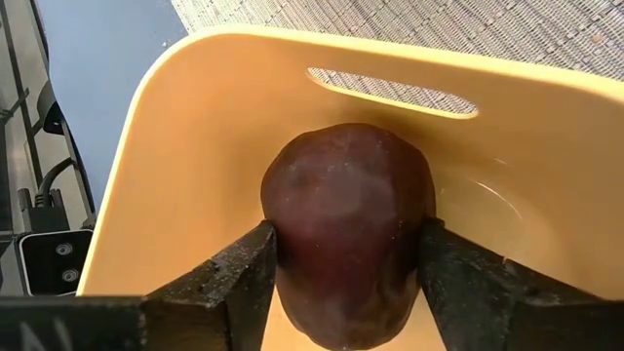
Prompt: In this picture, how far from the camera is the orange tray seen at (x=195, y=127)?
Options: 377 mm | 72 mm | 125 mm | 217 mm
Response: 125 mm

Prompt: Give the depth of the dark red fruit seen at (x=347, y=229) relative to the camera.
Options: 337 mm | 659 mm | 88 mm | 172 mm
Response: 88 mm

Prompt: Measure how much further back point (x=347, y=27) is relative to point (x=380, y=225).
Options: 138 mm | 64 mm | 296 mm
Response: 64 mm

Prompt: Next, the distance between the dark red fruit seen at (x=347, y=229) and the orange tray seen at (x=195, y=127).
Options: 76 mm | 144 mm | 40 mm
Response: 76 mm

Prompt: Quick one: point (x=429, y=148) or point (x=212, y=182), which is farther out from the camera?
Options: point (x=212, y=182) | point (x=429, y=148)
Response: point (x=212, y=182)

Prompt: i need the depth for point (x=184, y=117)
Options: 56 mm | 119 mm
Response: 119 mm

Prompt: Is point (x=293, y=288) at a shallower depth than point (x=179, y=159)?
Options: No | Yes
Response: Yes

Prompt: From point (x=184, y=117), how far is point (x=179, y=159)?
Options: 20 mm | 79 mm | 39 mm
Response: 20 mm

